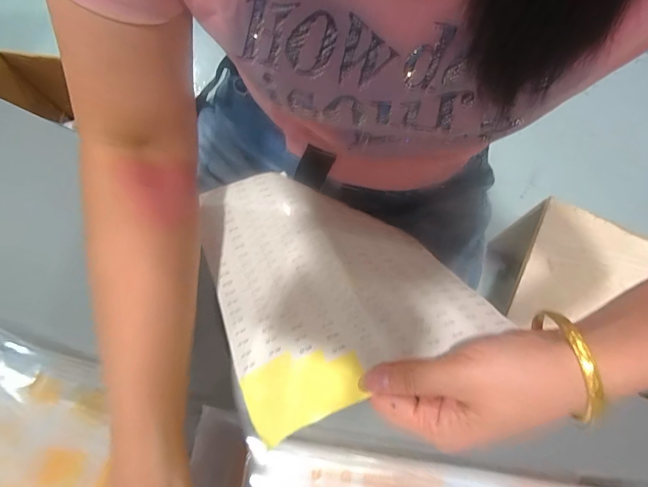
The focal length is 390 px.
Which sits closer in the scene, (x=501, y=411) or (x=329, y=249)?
(x=501, y=411)

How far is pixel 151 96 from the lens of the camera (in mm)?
244

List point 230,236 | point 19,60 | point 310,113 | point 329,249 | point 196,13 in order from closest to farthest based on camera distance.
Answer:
point 196,13 < point 310,113 < point 329,249 < point 230,236 < point 19,60

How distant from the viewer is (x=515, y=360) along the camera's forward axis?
201mm

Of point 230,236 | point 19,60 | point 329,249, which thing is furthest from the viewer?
point 19,60

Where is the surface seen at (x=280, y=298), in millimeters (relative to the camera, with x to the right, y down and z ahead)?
(-33, 41, 294)

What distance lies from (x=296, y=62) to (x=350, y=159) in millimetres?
153

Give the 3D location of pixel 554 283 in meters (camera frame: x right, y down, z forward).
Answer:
(0.421, 0.073, 0.698)

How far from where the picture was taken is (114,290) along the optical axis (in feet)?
0.769

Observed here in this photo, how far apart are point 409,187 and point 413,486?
26.1 centimetres

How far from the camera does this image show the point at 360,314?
0.875ft

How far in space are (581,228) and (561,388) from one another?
0.649m

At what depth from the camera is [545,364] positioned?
0.198 m

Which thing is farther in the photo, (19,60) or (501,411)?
(19,60)

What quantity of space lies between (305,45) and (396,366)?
19.4 cm

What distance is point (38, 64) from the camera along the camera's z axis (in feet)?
3.386

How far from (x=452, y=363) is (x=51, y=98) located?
4.046 ft

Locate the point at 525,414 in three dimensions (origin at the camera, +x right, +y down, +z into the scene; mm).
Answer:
(105, 89, 199)

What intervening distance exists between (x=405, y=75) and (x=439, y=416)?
200 millimetres

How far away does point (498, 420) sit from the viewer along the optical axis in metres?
0.200

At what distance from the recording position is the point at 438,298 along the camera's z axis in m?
0.288

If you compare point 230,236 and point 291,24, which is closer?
point 291,24

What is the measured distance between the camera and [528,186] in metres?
1.112
